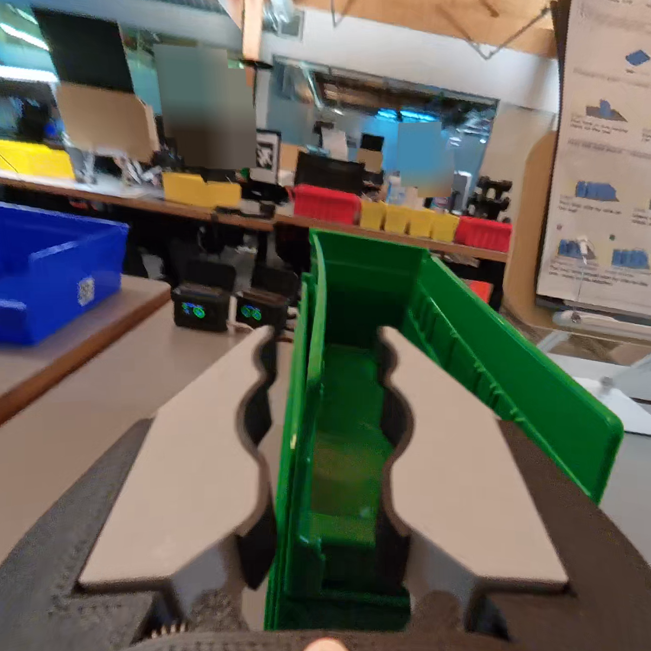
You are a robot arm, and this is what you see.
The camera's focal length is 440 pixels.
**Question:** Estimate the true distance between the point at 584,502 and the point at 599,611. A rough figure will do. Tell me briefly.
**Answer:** ~2 cm

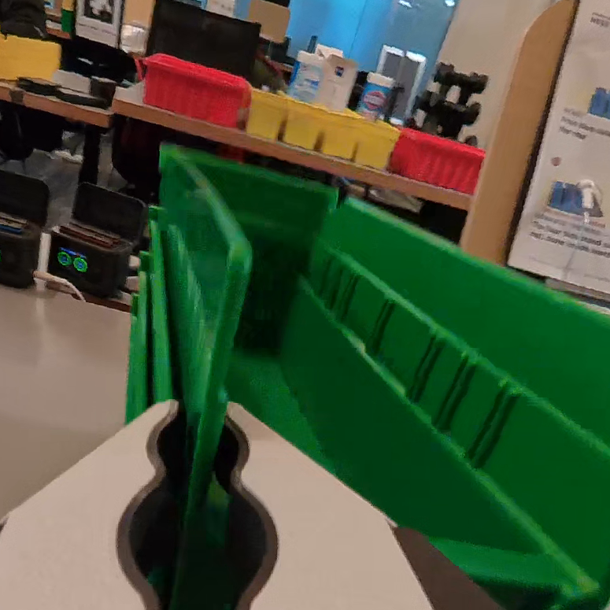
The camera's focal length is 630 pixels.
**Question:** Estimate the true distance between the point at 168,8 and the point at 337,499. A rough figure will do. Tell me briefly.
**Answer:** ~292 cm

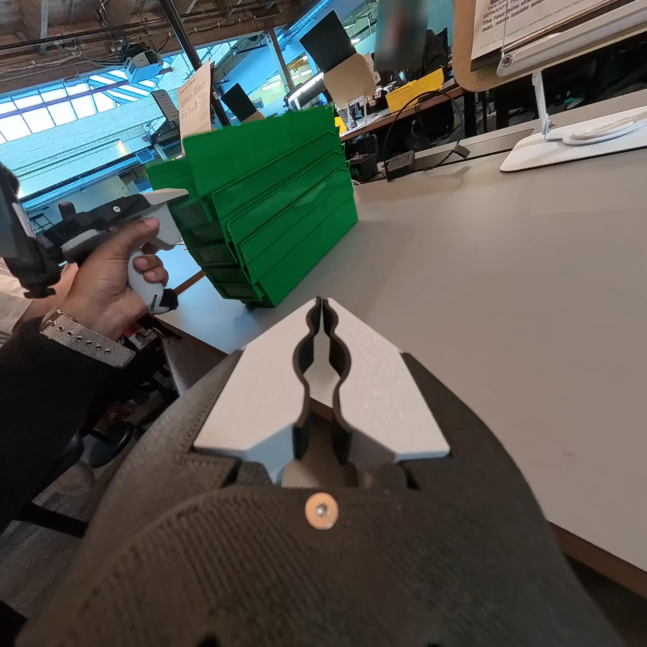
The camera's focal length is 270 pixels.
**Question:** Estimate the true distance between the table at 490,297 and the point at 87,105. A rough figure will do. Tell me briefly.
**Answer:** ~751 cm

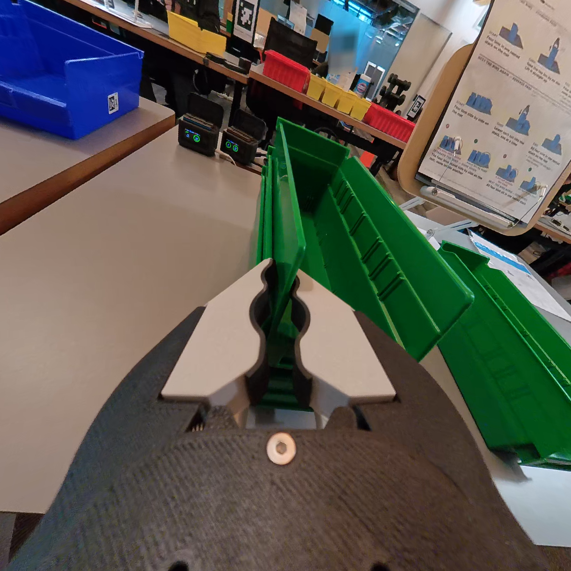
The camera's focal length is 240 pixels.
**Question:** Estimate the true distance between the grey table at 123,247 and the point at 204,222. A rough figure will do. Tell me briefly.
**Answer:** ~12 cm

